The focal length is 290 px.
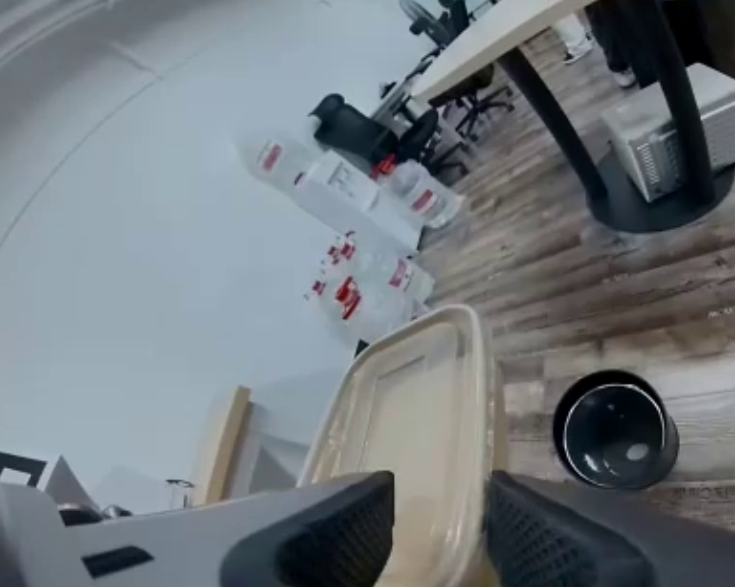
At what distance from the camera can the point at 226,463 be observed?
464 millimetres

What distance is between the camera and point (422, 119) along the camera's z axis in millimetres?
2257

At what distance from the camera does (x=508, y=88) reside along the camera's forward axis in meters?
2.416

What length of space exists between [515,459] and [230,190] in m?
2.118

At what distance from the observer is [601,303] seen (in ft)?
2.496

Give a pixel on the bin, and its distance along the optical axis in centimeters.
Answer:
(613, 427), 52.1 centimeters

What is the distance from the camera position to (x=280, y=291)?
5.983 feet

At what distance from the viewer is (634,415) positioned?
0.472 metres

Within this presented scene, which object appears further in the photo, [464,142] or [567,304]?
[464,142]

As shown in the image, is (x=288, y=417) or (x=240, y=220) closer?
(x=288, y=417)

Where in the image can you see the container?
[410, 438]

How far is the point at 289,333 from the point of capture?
1768mm

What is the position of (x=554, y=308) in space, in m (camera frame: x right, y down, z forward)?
(0.667, 0.042, 0.918)

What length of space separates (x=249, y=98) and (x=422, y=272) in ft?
6.479

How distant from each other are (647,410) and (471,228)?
4.769 ft

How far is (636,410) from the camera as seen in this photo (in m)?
0.445

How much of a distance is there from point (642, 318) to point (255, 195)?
2148 mm

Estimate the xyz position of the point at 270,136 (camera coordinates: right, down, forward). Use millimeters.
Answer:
(-647, -1012, 1846)

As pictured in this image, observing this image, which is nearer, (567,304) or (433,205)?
(567,304)
